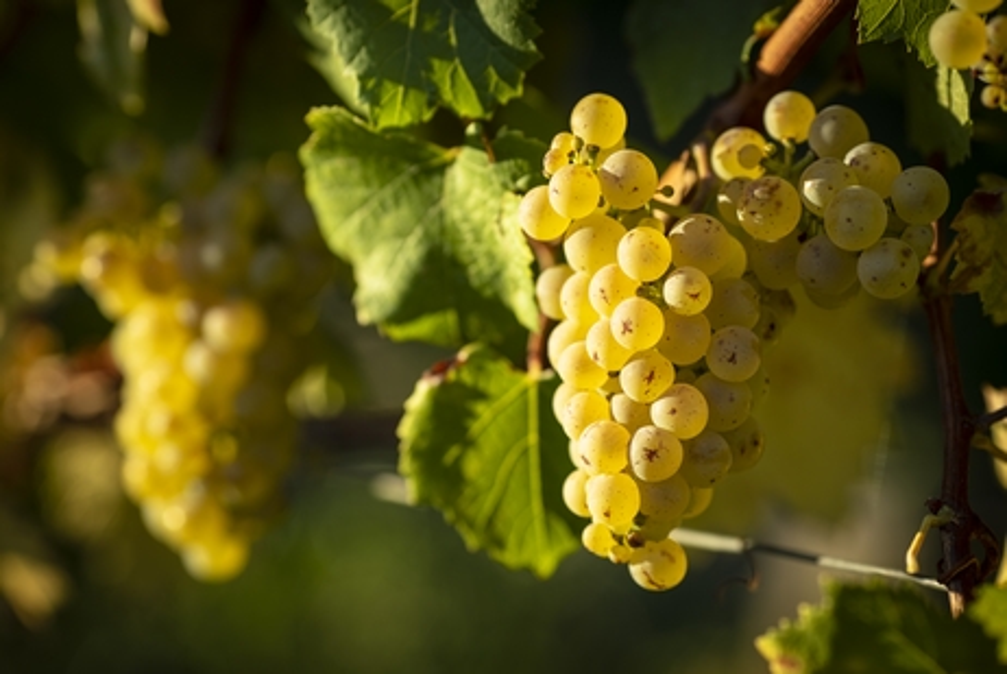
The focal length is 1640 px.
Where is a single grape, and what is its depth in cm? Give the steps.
Location: (628, 179)
Endpoints: (626, 151), (631, 210)
Span in pixels = sqrt((631 - 626)**2 + (210 - 151)**2) = 59 px
Actual span ~ 1.3 cm
Depth = focal length * actual span / span in pixels = 1640 * 1.3 / 59 = 36.1 cm
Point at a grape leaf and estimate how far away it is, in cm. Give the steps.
Location: (426, 230)
Endpoints: (308, 116), (532, 328)
Span in pixels = sqrt((532 - 308)**2 + (328 - 116)**2) = 308 px
Actual span ~ 8.5 cm
Depth = focal length * actual span / span in pixels = 1640 * 8.5 / 308 = 45.3 cm
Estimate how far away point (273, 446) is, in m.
0.584
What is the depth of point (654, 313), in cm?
36.0
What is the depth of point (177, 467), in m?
0.569
